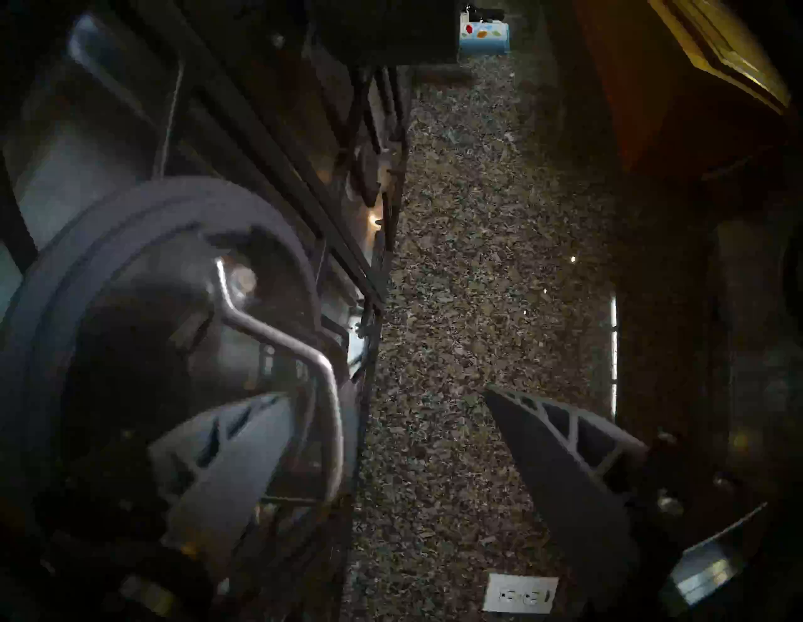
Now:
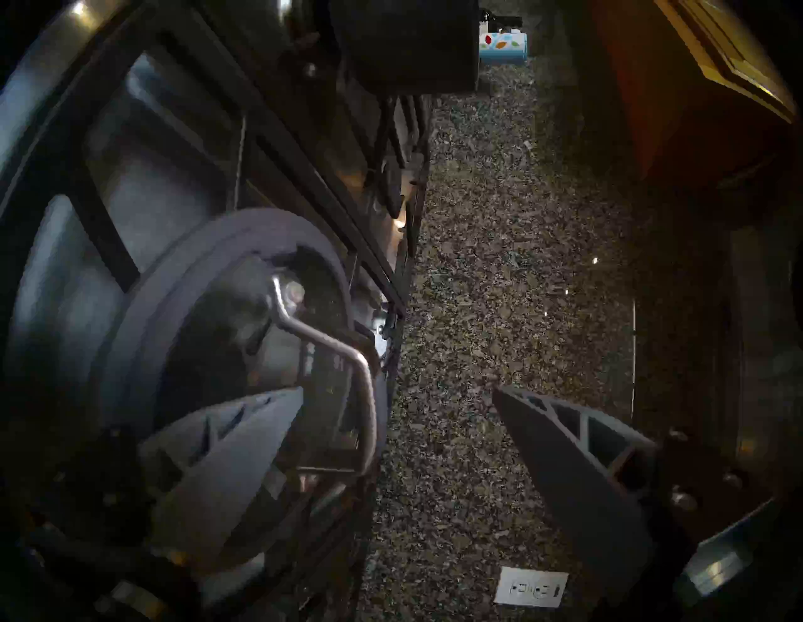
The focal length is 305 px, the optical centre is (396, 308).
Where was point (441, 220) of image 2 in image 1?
[421, 213]
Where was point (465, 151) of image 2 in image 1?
[445, 143]
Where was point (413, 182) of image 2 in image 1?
[391, 171]
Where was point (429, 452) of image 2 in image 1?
[411, 457]
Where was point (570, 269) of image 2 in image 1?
[553, 264]
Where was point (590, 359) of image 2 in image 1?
[575, 355]
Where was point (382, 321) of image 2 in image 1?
[358, 319]
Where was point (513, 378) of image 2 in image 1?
[497, 377]
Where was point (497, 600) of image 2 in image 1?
[486, 608]
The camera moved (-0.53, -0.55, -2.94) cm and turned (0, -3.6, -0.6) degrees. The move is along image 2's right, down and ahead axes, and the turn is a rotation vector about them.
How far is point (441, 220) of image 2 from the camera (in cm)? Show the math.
Match in image 1: (421, 213)
Lens distortion: small
Without the rotation = (421, 213) rotated by (0, 3.6, 0.6) degrees = (441, 213)
Parallax in y = 213 − 220 = -7 px, too small to triangulate
Depth by eye ≈ 61.1 cm
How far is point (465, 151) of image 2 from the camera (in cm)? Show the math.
Match in image 1: (445, 143)
Lens distortion: small
Without the rotation = (445, 143) rotated by (0, 3.6, 0.6) degrees = (467, 142)
Parallax in y = 142 − 151 = -9 px, too small to triangulate
Depth by eye ≈ 64.3 cm
